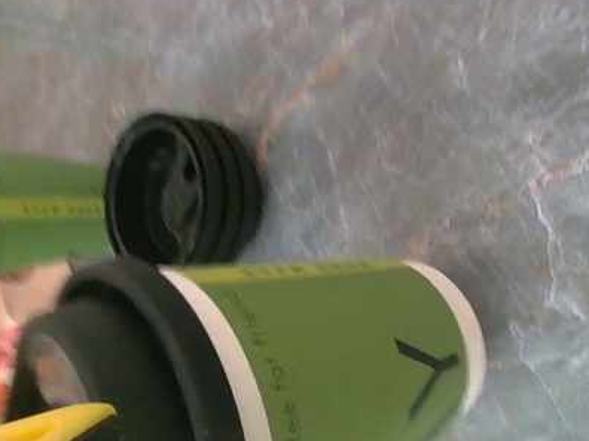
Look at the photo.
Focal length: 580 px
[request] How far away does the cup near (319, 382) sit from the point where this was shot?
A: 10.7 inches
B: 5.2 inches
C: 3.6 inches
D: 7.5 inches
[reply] B
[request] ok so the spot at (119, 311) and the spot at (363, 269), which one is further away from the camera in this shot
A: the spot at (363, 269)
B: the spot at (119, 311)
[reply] A
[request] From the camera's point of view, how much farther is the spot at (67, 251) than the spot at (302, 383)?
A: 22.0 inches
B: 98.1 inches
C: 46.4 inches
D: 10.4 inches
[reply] D
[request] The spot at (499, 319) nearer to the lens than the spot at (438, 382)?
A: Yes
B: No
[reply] B
